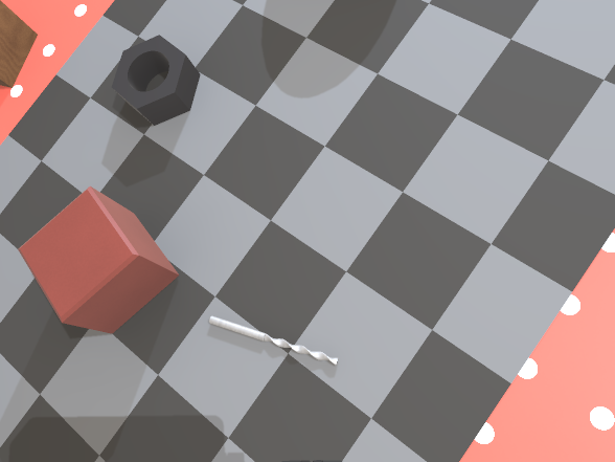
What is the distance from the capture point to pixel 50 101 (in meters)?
0.285

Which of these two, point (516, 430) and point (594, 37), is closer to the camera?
point (516, 430)

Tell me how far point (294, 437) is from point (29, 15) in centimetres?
25.5

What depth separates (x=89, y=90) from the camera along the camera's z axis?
0.282m

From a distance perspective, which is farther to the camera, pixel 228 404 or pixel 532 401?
pixel 228 404

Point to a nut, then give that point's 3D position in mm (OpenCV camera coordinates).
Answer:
[146,68], at (-75, -75, 268)

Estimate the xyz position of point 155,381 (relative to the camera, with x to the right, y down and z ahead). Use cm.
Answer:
(-6.1, 6.0, 23.3)

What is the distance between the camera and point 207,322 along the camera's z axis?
235 mm

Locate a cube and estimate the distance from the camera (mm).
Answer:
[96, 263], 211 mm

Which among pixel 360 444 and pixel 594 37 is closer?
pixel 360 444

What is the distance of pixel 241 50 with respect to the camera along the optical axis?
26.8 cm

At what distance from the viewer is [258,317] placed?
0.757 ft

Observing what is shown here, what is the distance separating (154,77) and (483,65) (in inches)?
5.84

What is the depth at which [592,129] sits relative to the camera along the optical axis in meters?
0.223

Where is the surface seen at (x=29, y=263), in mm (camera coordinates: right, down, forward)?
(-105, 12, 217)

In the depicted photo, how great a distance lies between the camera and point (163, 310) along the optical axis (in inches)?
9.47

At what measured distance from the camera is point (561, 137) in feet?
0.737

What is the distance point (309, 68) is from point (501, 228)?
107 millimetres
